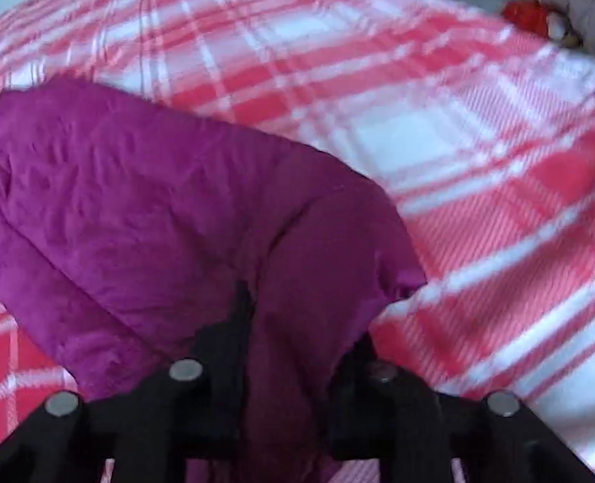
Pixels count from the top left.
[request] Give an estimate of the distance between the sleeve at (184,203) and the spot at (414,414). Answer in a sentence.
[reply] The sleeve at (184,203) and the spot at (414,414) sit about 14.1 cm from each other.
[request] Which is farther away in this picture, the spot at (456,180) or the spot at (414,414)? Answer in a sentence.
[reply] In this photo, of the spot at (456,180) and the spot at (414,414), the more distant one is the spot at (456,180).
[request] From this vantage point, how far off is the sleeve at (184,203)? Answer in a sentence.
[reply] The sleeve at (184,203) appears at a camera distance of 17.9 cm.
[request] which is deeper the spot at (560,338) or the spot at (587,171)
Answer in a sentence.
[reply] Between the spot at (560,338) and the spot at (587,171), the one lying at greater depth is the spot at (587,171).
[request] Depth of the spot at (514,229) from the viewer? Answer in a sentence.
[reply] From the lens, the spot at (514,229) is about 15.1 cm away.
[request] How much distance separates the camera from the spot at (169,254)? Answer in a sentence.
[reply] From the viewpoint of this photo, the spot at (169,254) is 16.7 cm away.
